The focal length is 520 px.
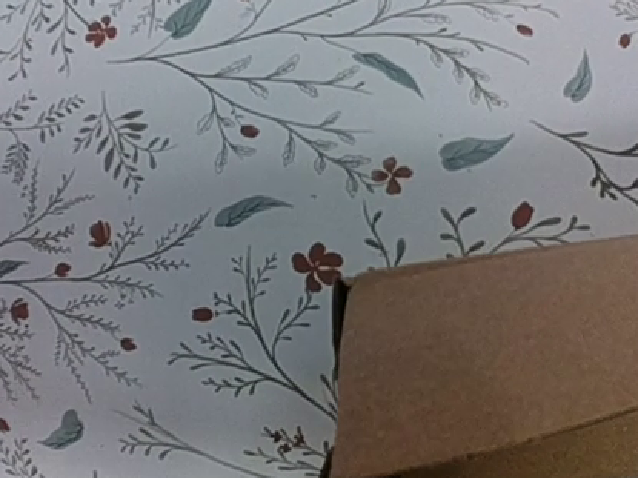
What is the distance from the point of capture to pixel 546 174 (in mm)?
196

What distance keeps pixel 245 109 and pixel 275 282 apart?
74mm

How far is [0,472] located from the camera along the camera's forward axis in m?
0.21

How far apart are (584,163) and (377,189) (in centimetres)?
8.7

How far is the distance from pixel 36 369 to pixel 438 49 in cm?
23.0

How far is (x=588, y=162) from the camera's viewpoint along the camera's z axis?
19.4 cm

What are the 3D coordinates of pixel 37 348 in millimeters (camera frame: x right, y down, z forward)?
(-129, 51, 215)

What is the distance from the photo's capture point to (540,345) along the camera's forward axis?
8.5cm

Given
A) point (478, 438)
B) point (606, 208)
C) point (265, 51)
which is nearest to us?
point (478, 438)

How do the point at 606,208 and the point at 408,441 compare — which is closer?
the point at 408,441

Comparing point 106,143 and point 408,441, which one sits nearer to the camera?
point 408,441

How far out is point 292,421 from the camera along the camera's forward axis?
0.20 metres

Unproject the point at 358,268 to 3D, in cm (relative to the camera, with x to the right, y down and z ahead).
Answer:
(1.5, 1.1, 20.1)

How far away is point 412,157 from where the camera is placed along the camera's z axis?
0.671 ft

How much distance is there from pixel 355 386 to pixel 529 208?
0.14 metres

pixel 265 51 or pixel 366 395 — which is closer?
pixel 366 395

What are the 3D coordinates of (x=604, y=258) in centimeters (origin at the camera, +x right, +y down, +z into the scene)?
(6.1, 0.5, 10.1)

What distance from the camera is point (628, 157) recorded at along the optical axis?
0.19 meters

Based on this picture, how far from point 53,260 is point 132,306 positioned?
4.8cm

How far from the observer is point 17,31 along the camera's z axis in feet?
0.81

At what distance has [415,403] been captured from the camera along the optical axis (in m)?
0.08

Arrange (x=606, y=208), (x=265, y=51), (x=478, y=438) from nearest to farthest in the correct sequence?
(x=478, y=438)
(x=606, y=208)
(x=265, y=51)

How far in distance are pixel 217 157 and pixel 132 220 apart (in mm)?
46
